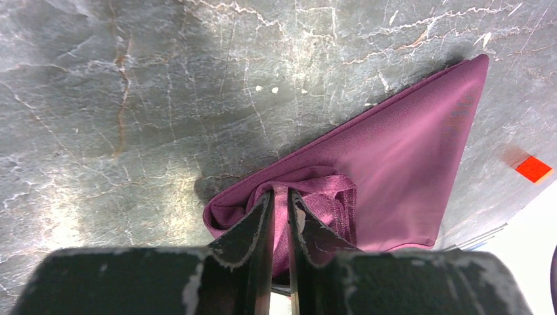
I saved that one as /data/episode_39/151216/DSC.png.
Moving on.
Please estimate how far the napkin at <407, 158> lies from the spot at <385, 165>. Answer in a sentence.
My estimate is 1.8 cm.
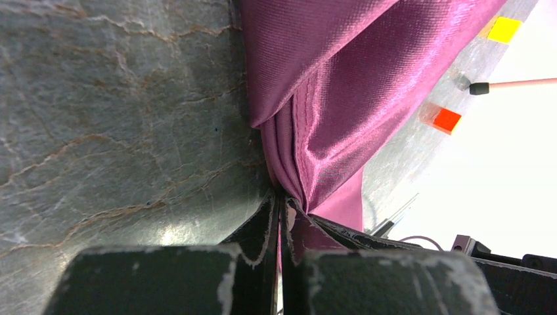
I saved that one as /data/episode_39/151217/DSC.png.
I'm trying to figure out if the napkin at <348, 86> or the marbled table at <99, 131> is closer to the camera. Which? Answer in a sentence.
That's the marbled table.
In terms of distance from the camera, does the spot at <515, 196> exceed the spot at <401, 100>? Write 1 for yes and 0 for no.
1
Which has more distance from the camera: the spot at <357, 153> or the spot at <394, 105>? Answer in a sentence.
The spot at <357, 153> is deeper.
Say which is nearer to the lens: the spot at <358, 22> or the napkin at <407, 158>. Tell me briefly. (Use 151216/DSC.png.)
The spot at <358, 22>, by the look of it.
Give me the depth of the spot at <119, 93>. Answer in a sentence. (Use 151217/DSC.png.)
The spot at <119, 93> sits about 6.8 cm away.
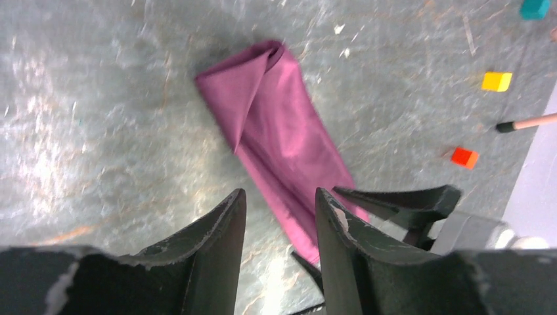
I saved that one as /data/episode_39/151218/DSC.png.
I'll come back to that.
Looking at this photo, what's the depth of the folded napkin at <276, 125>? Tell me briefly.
Around 25.4 cm.
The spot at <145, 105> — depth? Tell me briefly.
Approximately 21.0 cm.
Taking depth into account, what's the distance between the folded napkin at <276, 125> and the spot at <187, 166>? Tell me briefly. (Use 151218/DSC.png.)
Just about 8.4 cm.
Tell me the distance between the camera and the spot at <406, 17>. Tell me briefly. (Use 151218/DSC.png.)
About 31.4 cm.
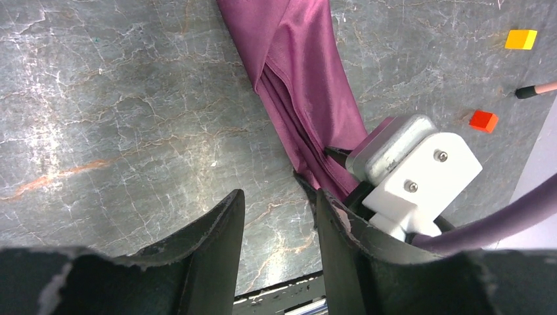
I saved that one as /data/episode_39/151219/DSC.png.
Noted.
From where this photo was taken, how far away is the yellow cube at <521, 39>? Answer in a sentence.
I'd estimate 40.5 cm.
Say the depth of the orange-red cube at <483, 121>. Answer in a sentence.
It's 43.3 cm away.
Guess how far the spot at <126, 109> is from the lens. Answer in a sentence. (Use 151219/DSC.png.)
Its depth is about 19.8 cm.
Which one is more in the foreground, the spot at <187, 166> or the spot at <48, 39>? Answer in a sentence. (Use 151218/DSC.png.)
It's the spot at <48, 39>.
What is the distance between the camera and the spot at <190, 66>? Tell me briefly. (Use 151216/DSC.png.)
9.0 cm or so.
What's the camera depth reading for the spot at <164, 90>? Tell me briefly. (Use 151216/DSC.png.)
Maybe 9.2 cm.
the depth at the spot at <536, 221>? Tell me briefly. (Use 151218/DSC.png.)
Close to 64.4 cm.
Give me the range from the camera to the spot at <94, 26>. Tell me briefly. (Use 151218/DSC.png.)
Maybe 18.0 cm.
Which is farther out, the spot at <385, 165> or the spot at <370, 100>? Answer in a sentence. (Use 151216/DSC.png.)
The spot at <385, 165> is farther.
